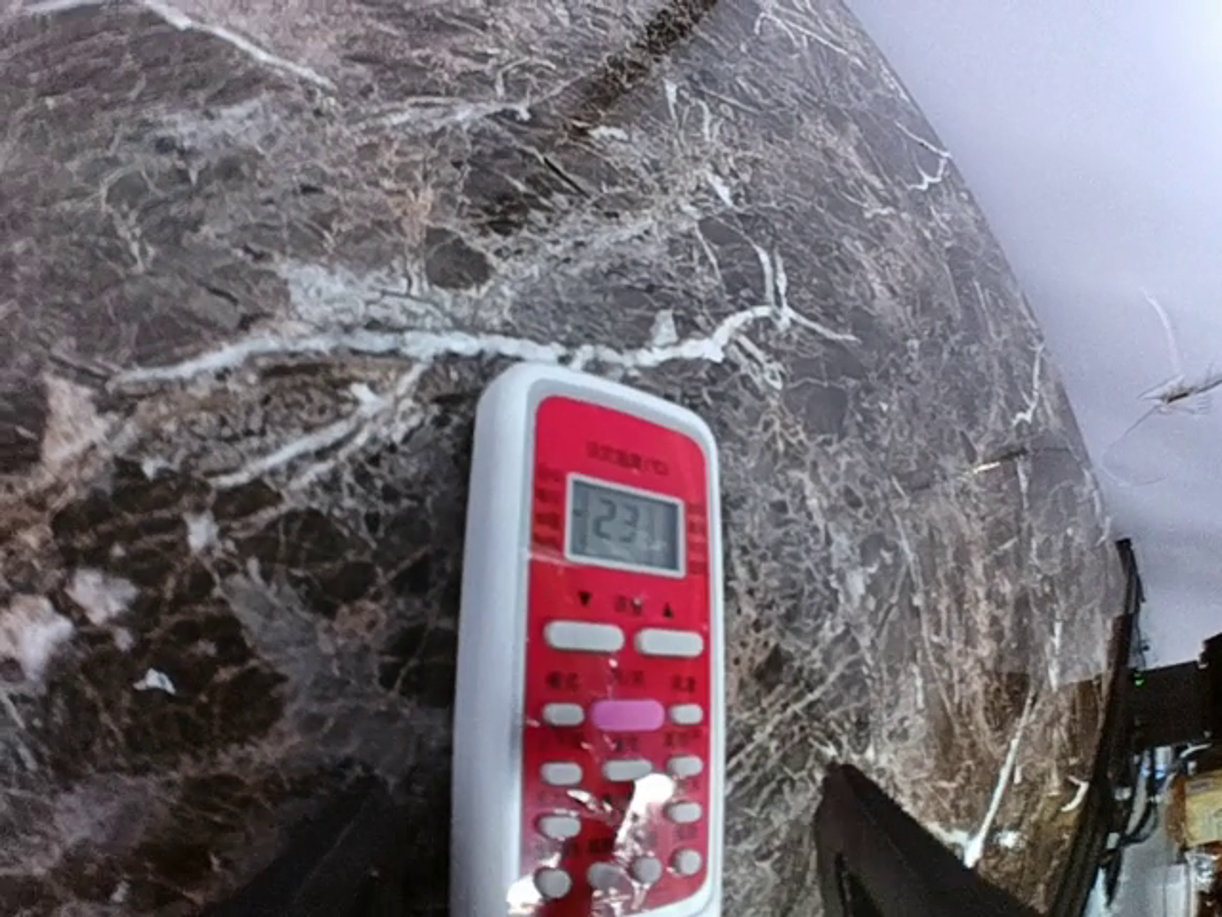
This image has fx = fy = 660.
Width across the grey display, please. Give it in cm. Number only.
1.6
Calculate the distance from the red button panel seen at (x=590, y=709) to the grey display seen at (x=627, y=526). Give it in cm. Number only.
3.5
